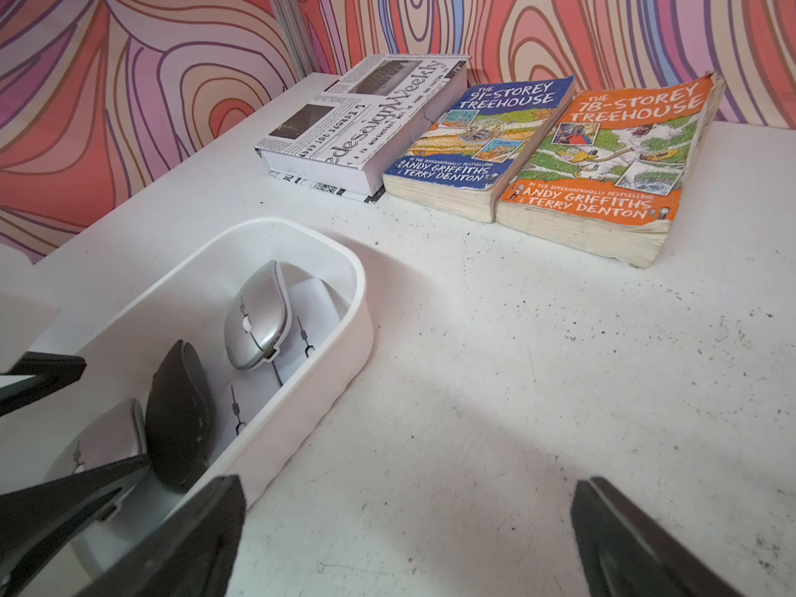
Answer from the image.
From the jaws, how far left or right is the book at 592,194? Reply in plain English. Roughly 14.5 cm right for the book at 592,194.
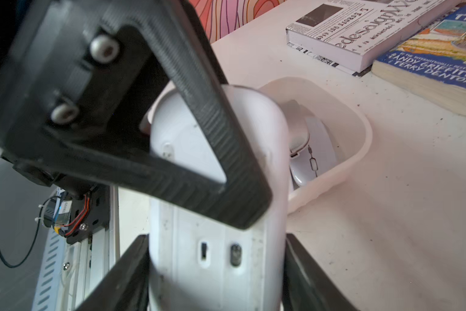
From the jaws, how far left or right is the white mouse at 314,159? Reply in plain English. Roughly 12.0 cm right for the white mouse at 314,159.
